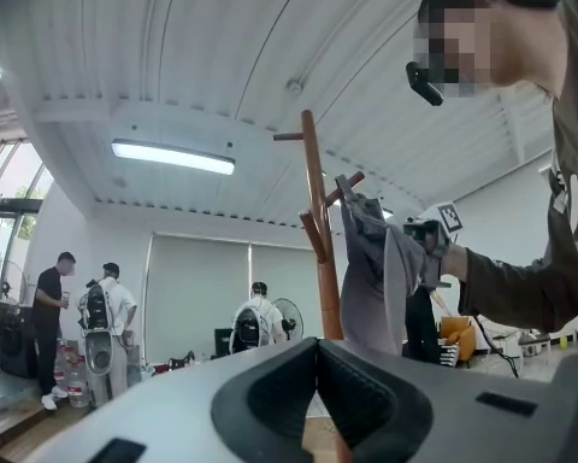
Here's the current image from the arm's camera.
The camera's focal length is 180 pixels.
1. Pixel (288, 95) from pixel (296, 168), distance?
[A] 1.89 metres
[B] 0.94 metres
[B]
2. Can you estimate how far pixel (177, 133) is from pixel (270, 248)?
[A] 3.99 metres
[B] 1.65 metres
[C] 2.57 metres
[D] 1.06 metres
[C]
3. Is pixel (213, 344) less than 4.9 metres out from the lens?
[A] Yes
[B] No
[A]
4. Depth ordering question: pixel (220, 240) in front of pixel (177, 133) relative to the camera?
[A] Yes
[B] No
[B]
5. camera to pixel (476, 186) distance pls
[A] 2.14 metres
[B] 3.22 metres
[A]
6. How far is pixel (220, 240) from pixel (476, 186)?
[A] 4.67 metres
[B] 10.09 metres
[A]
7. Which is farther out, pixel (288, 95) or pixel (270, 248)?
[A] pixel (288, 95)
[B] pixel (270, 248)
[B]
